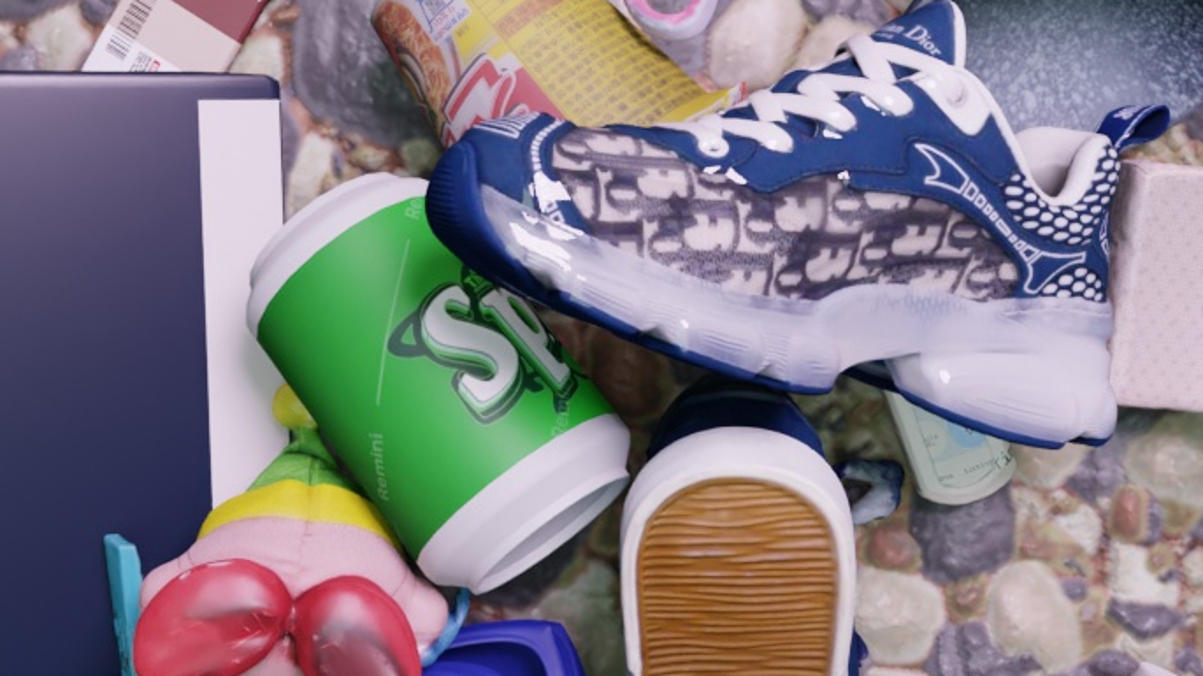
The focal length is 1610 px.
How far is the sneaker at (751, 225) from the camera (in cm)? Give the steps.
Edge pixels: (436, 164), (1112, 314)
Real size across the view: about 22.5 cm
Apparent size = sqrt((1112 - 436)^2 + (314 - 164)^2) = 692 px
Depth = focal length * real size / apparent size = 1610 * 22.5 / 692 = 52.3 cm
